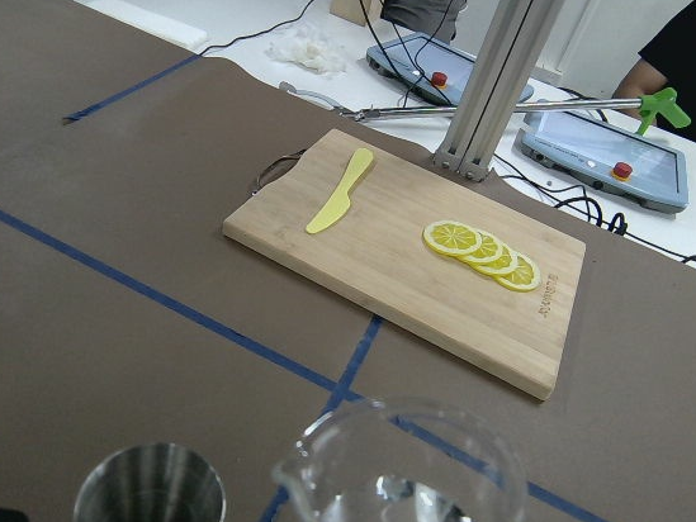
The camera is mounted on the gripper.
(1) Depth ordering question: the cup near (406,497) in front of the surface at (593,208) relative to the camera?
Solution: yes
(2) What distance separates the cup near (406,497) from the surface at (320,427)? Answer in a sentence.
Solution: A straight line from the cup near (406,497) to the surface at (320,427) would be 46 millimetres long.
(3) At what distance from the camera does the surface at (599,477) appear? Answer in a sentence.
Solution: Measured from the camera, the surface at (599,477) is 460 millimetres away.
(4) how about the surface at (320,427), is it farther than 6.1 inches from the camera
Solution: yes
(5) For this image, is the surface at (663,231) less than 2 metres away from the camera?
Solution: yes
